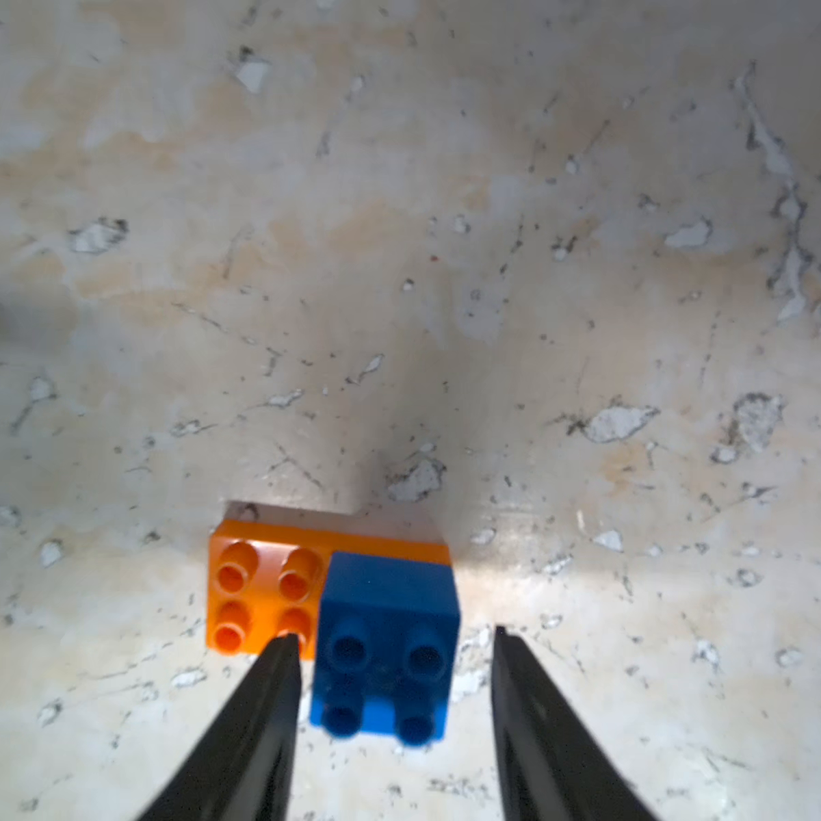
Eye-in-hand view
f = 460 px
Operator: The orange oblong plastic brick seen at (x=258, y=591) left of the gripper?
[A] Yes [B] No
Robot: A
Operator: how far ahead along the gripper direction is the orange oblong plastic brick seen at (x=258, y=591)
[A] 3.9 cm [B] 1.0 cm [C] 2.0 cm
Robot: C
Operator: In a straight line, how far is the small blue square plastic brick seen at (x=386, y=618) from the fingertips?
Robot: 1.1 cm
